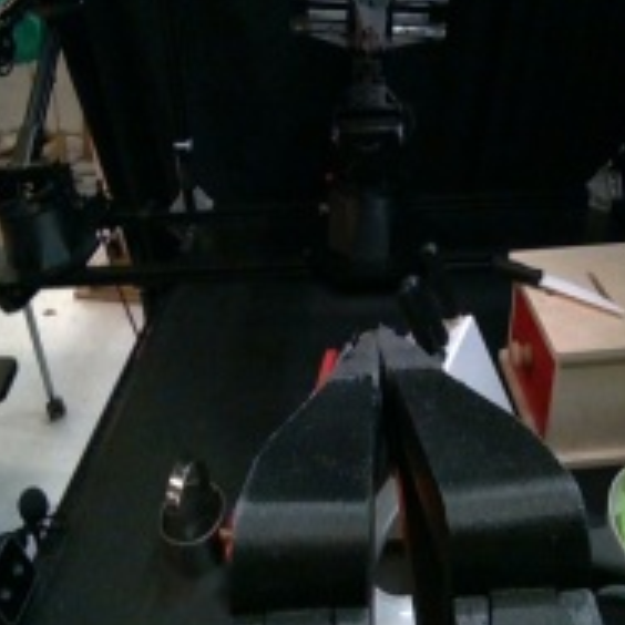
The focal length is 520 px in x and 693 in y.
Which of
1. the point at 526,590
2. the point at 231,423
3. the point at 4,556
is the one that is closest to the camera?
the point at 526,590

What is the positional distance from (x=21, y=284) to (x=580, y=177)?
3.046 ft

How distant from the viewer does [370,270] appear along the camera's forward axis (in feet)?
2.52

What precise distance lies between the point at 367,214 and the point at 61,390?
1.48 m

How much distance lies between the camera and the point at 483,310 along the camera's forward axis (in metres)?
0.73

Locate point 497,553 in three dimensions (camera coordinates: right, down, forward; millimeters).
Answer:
(25, 25, 70)

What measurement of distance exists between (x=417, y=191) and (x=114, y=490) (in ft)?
2.03

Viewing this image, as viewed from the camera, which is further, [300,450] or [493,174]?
[493,174]

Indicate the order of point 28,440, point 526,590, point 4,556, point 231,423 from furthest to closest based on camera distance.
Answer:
1. point 28,440
2. point 231,423
3. point 4,556
4. point 526,590

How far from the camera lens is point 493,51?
0.82 metres

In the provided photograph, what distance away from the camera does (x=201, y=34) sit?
855mm

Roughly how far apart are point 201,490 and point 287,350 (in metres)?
0.26

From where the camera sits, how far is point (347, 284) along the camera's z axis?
0.78 metres

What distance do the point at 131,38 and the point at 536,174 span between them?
714 mm

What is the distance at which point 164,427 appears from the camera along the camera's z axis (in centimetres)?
61.0

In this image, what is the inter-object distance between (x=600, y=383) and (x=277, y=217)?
2.031 ft

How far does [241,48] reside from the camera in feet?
2.81

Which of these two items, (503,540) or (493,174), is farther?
(493,174)

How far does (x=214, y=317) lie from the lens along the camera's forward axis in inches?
30.37

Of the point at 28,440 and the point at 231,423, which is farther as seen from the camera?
the point at 28,440

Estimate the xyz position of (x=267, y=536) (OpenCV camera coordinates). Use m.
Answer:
(-0.006, 0.023, 0.073)

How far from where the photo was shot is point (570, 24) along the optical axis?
0.78 meters

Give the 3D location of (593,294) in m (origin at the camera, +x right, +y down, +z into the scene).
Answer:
(0.283, -0.014, 0.503)
